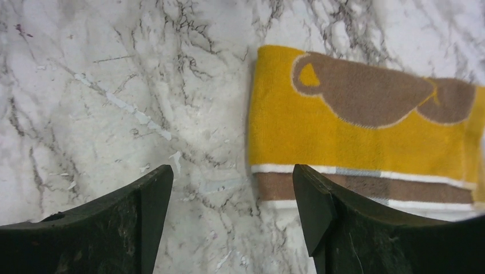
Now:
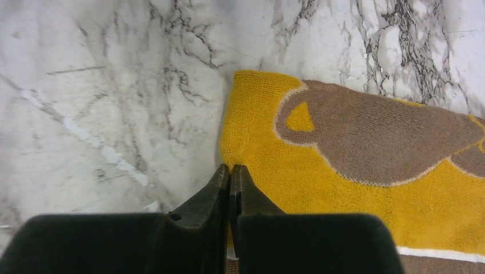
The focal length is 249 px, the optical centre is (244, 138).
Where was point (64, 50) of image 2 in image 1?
[105, 45]
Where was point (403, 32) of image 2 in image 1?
[347, 25]
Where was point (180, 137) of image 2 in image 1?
[193, 103]
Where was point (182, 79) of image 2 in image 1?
[191, 62]
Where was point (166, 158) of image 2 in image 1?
[184, 119]
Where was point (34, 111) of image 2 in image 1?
[84, 88]
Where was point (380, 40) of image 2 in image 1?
[331, 30]
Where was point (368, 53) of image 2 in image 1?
[325, 40]
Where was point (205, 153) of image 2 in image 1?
[213, 114]
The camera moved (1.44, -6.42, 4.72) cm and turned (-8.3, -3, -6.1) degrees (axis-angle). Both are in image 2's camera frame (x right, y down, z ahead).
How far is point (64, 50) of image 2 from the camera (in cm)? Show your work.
In image 1: (105, 45)
Lens distortion: small
Without the rotation = (105, 45) rotated by (8.3, 3, 6.1) degrees = (125, -10)
Parallax in x = 125 - 64 = 61 px
Pixels from centre = 125 - 244 = -119 px
Depth = (focal length * move right - pixels from centre * move ahead) / parallax = (249 * 1.44 - (-119) * 4.72) / 61 = (358.56 - (-561.68)) / 61 = 920.24 / 61 = 15.1 cm
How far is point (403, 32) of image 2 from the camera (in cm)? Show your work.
In image 1: (347, 25)
Lens distortion: small
Without the rotation = (347, 25) rotated by (8.3, 3, 6.1) degrees = (386, -12)
Parallax in y = -12 - 32 = -44 px
Pixels from centre = -12 - 138 = -150 px
Depth = (focal length * move down - pixels from centre * move ahead) / parallax = (249 * (-6.42) - (-150) * 4.72) / (-44) = (-1598.58 - (-708)) / (-44) = -890.58 / (-44) = 20.2 cm
